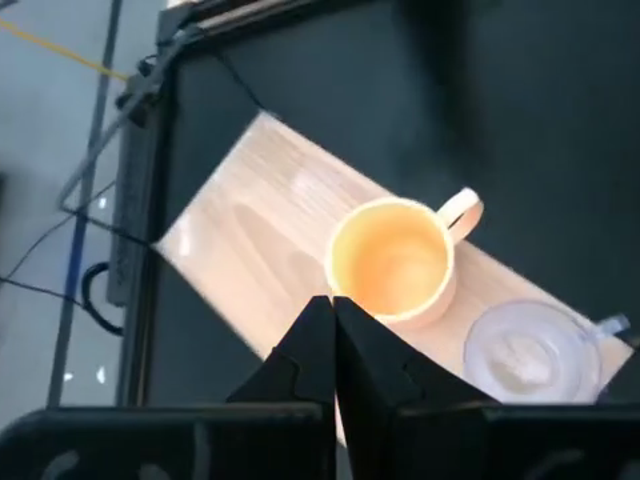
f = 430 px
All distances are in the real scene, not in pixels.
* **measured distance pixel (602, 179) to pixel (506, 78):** 0.140 m.
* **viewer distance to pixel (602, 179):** 0.396 m.
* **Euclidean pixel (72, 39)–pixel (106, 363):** 1.941 m.
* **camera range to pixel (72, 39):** 2.445 m.
